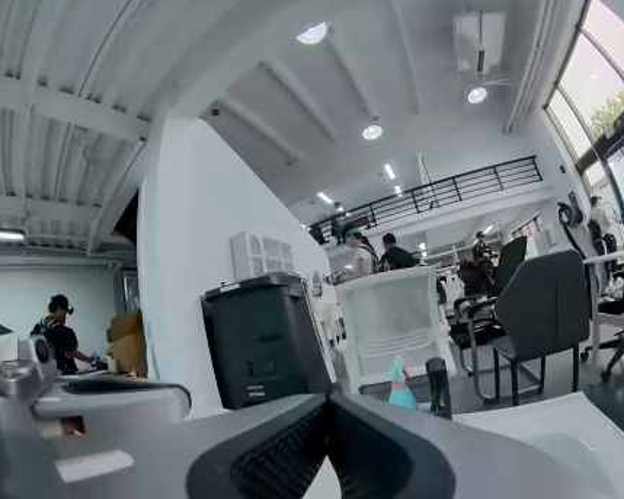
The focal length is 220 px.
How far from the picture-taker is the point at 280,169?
268.28 inches

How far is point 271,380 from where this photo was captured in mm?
971

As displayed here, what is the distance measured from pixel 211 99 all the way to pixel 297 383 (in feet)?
6.063

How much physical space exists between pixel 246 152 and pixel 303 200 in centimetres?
219.0

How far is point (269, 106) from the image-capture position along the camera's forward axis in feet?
16.148

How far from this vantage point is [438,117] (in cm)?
471.9

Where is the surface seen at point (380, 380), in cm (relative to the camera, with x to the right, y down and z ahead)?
(28.8, 54.7, 79.3)

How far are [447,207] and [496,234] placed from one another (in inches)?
74.18

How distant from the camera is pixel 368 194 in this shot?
20.646 ft

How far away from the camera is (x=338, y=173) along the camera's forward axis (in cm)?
607.3

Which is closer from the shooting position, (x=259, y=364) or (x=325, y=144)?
(x=259, y=364)

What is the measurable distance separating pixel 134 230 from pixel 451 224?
233.86 inches

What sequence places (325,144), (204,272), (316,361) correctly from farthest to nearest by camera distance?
(325,144) → (204,272) → (316,361)

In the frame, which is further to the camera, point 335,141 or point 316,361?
point 335,141

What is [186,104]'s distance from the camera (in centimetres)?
131.5

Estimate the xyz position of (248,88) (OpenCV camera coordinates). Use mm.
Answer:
(-1423, -3608, 4383)

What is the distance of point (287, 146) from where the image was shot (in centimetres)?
593.4

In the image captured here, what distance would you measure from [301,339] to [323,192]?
5.957 m

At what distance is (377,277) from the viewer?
838 mm

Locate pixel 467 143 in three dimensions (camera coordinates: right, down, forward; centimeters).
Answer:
(365.6, -269.6, 445.0)

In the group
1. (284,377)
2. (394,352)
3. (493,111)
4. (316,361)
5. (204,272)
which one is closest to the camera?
(394,352)

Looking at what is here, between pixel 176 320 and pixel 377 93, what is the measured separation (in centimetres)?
566.8

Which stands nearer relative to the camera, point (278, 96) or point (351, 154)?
point (278, 96)
